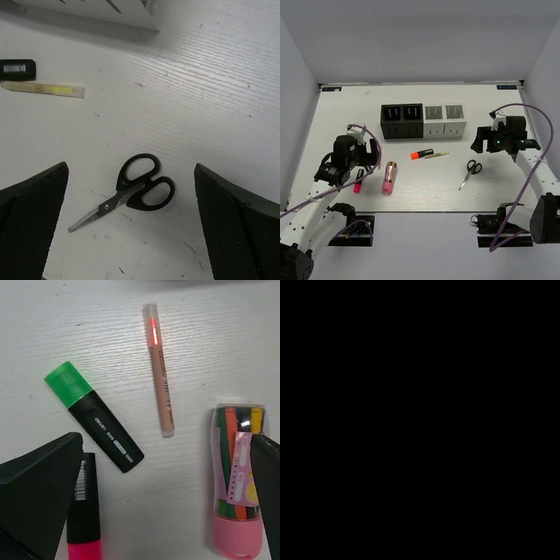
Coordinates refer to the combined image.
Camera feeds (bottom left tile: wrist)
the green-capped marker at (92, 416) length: 0.105 m.
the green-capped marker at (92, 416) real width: 0.026 m.
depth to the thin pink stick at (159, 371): 0.268 m.
